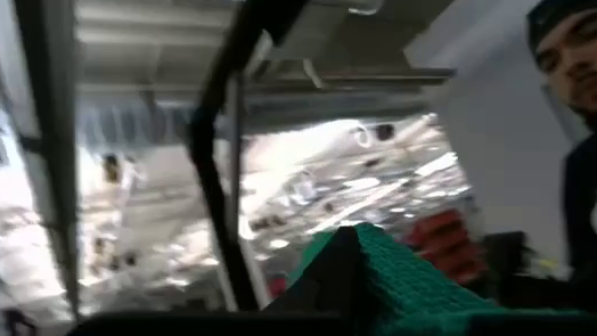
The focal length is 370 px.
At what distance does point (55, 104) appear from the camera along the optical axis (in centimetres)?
135.6

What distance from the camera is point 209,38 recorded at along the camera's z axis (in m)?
2.170

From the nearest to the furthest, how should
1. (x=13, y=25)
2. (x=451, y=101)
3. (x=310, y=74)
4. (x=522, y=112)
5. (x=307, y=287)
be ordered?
(x=307, y=287)
(x=13, y=25)
(x=310, y=74)
(x=522, y=112)
(x=451, y=101)

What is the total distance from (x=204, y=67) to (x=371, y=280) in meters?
2.657

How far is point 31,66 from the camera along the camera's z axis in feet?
3.813

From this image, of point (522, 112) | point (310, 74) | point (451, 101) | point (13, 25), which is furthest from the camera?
point (451, 101)

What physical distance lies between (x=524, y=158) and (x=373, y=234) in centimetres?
319.4

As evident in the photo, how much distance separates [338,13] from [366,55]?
3.246 ft

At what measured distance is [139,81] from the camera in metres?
2.417

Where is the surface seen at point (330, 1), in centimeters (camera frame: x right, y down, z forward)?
(14.9, -75.1, 167.4)

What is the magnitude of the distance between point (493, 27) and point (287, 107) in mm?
1684

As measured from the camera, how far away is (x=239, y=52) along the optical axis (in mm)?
506

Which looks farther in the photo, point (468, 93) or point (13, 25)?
point (468, 93)

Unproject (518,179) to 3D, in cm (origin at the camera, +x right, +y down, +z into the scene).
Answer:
(176.3, 9.0, 282.3)

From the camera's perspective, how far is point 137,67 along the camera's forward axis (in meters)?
2.325

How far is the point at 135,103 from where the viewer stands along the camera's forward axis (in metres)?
2.278

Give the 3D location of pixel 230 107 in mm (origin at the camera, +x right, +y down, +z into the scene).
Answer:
(-101, -91, 569)

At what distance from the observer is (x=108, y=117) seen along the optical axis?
2.216 meters

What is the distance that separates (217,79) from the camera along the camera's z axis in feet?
1.842

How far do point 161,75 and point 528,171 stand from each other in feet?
9.062

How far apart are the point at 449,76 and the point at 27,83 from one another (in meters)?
2.935

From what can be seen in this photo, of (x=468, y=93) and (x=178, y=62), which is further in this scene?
(x=468, y=93)

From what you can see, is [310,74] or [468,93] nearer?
[310,74]
